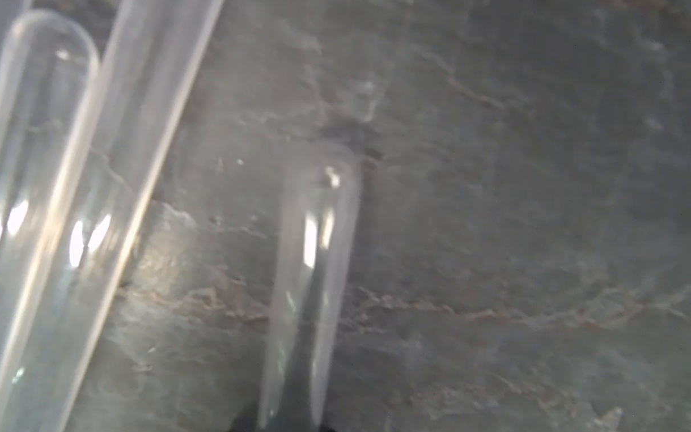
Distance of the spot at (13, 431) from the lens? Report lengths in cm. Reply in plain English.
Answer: The z-distance from the camera to the spot at (13, 431) is 7.7 cm.
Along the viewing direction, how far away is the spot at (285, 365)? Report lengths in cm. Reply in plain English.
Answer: The camera is separated from the spot at (285, 365) by 8.6 cm.
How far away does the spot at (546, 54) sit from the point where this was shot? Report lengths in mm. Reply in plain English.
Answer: The estimated depth of the spot at (546, 54) from the camera is 80 mm.
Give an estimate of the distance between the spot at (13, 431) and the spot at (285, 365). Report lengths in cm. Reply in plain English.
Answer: The straight-line distance between the spot at (13, 431) and the spot at (285, 365) is 6.9 cm.
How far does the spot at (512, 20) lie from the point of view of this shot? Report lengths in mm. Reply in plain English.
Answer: In camera coordinates, the spot at (512, 20) has a depth of 77 mm.
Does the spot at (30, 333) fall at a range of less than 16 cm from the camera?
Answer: yes
